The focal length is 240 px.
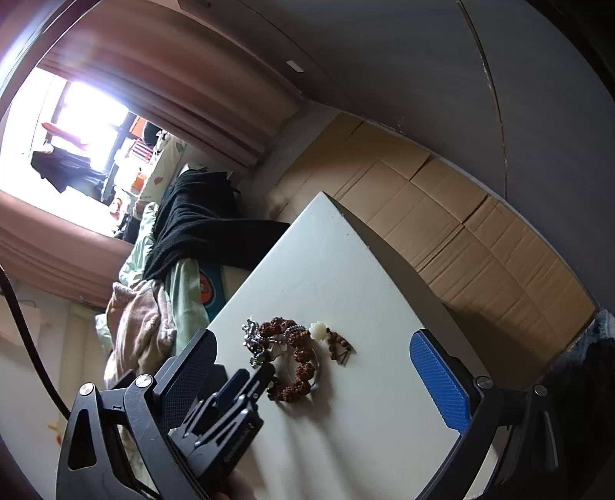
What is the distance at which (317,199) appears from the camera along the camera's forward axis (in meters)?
0.288

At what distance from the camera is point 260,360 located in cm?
24.1

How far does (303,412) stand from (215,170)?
1.564m

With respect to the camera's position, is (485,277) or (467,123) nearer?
(467,123)

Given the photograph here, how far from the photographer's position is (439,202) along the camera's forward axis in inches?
23.96

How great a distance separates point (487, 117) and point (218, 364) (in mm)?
649

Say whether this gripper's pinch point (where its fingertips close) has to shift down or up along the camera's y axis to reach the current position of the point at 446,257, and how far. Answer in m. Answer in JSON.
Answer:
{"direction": "up", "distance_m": 0.055}

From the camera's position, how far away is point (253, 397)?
0.187 meters

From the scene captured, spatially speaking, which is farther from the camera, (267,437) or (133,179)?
(133,179)

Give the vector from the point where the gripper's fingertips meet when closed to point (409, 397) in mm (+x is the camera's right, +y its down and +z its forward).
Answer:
(75, 65, 21)

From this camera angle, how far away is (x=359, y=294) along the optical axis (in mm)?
212

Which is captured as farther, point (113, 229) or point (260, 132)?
point (113, 229)

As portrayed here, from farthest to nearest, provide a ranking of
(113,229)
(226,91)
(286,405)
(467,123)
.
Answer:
(113,229)
(226,91)
(467,123)
(286,405)

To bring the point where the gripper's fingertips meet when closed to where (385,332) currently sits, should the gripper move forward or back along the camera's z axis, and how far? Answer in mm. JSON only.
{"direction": "forward", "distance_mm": 54}

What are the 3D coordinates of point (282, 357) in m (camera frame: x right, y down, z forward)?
(-0.033, 0.106, 0.257)

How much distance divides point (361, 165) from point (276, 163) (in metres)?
0.661

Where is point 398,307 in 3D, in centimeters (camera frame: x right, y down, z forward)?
(7.1, 3.5, 18.1)

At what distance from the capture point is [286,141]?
4.457 feet

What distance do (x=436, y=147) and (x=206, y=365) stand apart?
2.605 ft

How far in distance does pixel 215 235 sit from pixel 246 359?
0.601 metres

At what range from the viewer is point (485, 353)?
0.415 m

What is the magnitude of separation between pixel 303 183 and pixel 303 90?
0.706 metres

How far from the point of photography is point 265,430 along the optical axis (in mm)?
238

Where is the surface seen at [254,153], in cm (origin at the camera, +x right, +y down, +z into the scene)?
(-37.3, -73.0, 140.7)

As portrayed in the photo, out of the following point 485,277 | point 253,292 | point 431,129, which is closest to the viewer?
point 253,292

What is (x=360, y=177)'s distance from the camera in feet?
2.795

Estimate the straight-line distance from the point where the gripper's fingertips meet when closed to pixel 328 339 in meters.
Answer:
0.098
